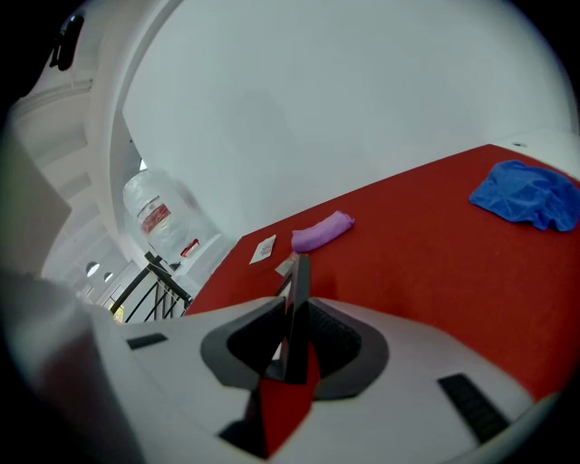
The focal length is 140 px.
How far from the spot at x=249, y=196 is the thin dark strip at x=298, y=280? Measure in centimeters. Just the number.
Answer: 51.0
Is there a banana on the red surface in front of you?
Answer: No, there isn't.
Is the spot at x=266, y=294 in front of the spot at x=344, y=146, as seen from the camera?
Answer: yes
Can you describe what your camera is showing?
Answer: My wrist camera shows a gripper over a red surface with a crumpled blue cloth, a purple item and a small white packet on it, with a pale wall behind and a large clear bottle off to the left.
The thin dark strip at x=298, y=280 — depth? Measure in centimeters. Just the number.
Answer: 13.1
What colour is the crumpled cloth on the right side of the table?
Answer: The crumpled cloth is blue.
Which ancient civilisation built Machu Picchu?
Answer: Machu Picchu was built by the Inca in the fifteenth century.
